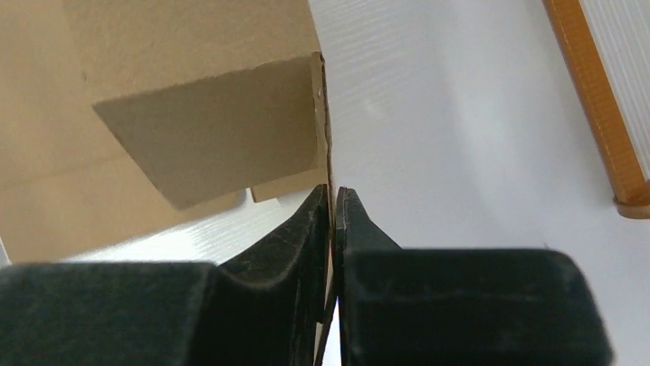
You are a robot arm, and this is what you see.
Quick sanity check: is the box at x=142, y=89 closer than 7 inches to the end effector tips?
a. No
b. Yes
b

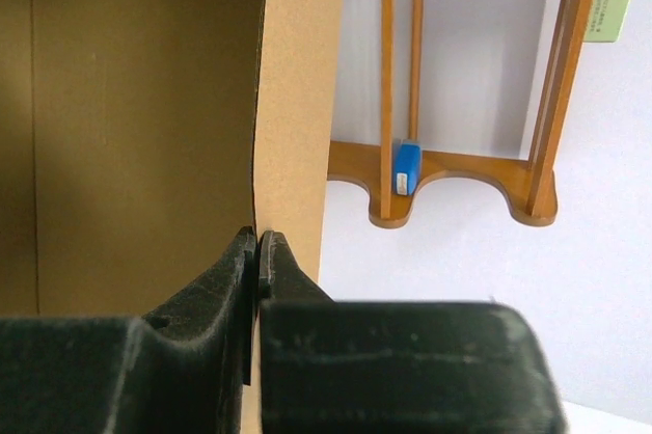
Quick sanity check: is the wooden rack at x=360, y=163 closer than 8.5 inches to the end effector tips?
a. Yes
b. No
b

